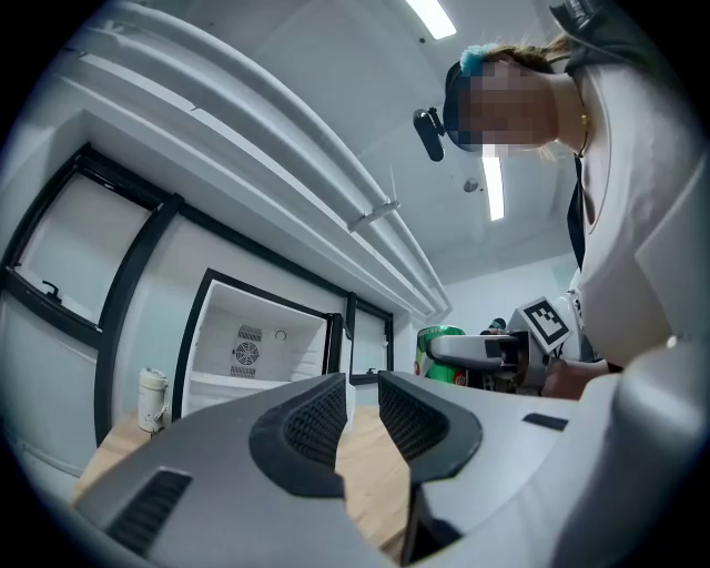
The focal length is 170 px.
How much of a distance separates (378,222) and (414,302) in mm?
1669

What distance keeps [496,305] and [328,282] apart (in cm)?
271.6

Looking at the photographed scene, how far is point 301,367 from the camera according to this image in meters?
0.561

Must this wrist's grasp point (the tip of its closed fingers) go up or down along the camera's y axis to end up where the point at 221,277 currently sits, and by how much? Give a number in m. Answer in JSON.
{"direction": "up", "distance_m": 0.073}

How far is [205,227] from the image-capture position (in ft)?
2.792

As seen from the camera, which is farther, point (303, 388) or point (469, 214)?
point (469, 214)

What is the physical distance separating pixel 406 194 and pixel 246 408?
2636mm

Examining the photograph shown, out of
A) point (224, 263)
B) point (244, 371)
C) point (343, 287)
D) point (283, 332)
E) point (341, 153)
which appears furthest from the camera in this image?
point (343, 287)

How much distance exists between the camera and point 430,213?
8.009 feet

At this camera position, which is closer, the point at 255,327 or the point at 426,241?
the point at 255,327

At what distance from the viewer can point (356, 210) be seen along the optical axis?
42.70 inches

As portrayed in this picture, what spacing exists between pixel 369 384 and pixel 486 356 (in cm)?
194.0

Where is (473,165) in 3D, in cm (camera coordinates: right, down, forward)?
(154.1, -158.8, 165.7)

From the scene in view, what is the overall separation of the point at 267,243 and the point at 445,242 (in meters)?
3.083

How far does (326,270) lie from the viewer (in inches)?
56.04

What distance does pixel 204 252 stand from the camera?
0.840 meters

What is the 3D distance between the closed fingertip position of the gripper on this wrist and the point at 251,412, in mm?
77

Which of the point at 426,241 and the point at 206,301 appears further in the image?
the point at 426,241

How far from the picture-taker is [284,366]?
0.599m

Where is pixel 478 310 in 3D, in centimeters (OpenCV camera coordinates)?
(208.8, 41.3, 247.2)

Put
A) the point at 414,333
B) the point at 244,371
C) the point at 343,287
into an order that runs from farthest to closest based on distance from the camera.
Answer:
1. the point at 414,333
2. the point at 343,287
3. the point at 244,371

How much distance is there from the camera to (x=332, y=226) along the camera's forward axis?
1266 millimetres

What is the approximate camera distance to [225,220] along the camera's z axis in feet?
2.915

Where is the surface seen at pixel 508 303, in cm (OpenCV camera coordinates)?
(250.5, 28.8, 218.5)

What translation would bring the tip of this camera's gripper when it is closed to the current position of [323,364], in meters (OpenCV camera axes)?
(-0.116, 0.206, 0.406)

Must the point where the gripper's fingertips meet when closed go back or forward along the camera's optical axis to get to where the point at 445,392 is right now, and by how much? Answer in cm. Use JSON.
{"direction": "back", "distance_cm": 4.0}

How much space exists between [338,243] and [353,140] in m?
1.294
